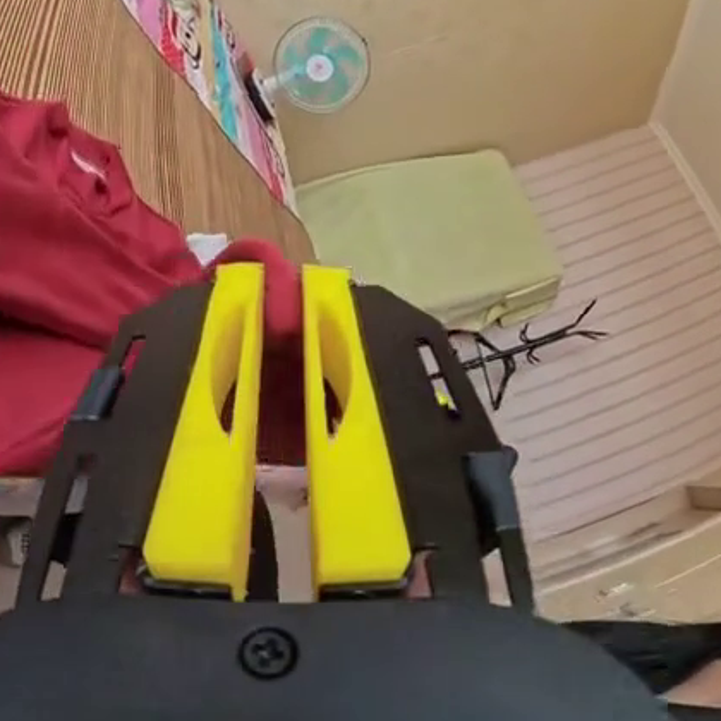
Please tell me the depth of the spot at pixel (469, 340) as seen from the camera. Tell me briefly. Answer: About 9.1ft.
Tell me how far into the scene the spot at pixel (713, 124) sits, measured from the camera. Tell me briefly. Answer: Maybe 7.7ft.
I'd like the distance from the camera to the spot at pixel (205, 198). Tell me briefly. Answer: I'd say 3.1ft.
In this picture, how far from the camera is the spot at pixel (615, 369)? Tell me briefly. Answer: Roughly 9.3ft.
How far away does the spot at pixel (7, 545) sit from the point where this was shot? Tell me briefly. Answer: 2.7ft or so.
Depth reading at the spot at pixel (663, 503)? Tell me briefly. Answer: The depth is 8.8ft.
